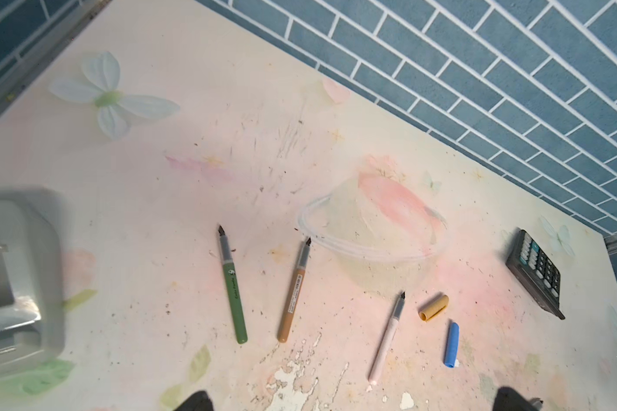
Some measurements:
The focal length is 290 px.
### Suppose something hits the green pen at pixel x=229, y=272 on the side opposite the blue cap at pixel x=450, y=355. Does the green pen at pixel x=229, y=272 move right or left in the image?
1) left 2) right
2

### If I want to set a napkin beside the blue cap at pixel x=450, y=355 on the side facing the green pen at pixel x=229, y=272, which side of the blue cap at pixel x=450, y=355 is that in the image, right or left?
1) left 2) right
1

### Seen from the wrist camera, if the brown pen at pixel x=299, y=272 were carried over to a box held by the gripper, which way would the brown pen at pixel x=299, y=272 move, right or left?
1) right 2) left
1

